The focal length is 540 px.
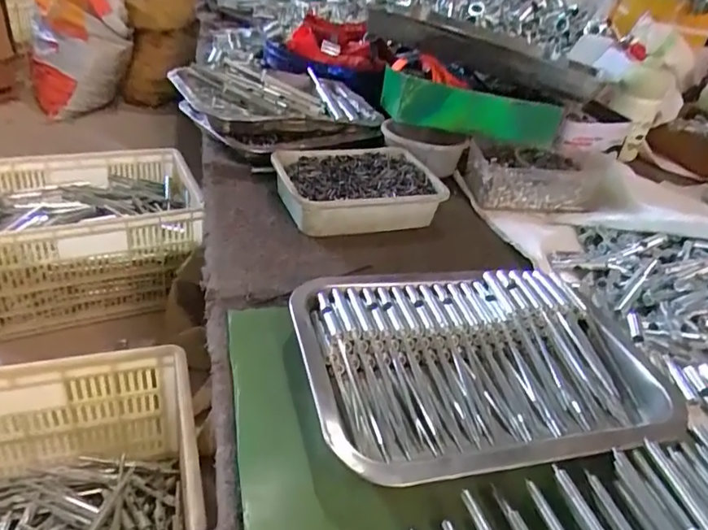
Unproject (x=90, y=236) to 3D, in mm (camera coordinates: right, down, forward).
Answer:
(-503, -54, 1032)

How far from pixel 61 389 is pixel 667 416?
2.460ft

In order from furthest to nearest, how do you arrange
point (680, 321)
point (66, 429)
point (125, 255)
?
point (125, 255) → point (66, 429) → point (680, 321)

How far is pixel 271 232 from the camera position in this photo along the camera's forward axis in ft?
1.735

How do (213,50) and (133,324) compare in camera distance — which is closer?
(213,50)

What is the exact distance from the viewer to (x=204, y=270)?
464 mm

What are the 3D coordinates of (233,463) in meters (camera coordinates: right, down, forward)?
(-0.074, 0.122, 0.332)

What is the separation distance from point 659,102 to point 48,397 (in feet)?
3.176

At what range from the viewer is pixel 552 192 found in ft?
2.119

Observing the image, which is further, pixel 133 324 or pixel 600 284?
pixel 133 324

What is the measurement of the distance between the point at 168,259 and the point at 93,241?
15.2 cm

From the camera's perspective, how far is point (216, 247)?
487 millimetres

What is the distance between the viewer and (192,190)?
118.0 cm

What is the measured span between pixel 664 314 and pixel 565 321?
0.381ft

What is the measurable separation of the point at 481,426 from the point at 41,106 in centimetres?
196.9

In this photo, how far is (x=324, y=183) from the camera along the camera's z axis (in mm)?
569

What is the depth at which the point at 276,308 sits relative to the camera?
0.445 m

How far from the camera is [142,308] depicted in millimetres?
1164

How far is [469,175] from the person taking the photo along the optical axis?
0.702 meters

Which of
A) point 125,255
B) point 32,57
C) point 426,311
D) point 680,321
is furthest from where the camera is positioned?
point 32,57

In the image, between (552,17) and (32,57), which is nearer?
(552,17)

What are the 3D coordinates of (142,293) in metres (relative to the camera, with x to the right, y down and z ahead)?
(-0.451, 0.060, 1.151)

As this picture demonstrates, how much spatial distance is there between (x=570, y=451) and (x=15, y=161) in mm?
1186
